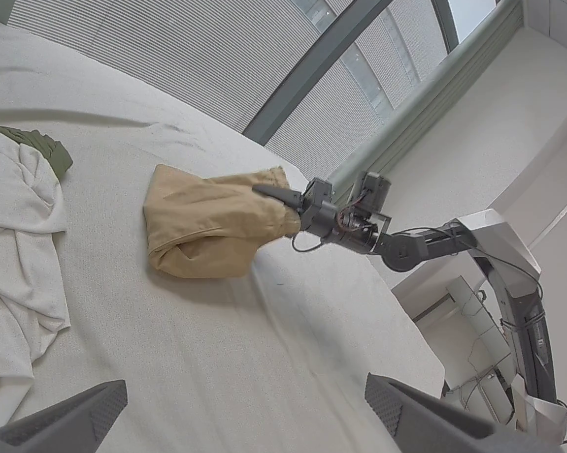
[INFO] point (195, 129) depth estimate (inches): 32.1
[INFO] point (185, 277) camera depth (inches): 11.7
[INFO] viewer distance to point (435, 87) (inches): 63.9
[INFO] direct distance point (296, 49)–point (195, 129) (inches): 34.6
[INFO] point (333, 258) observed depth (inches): 32.1
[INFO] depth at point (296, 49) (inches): 50.3
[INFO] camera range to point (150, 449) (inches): 5.4
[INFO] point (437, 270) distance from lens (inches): 88.1
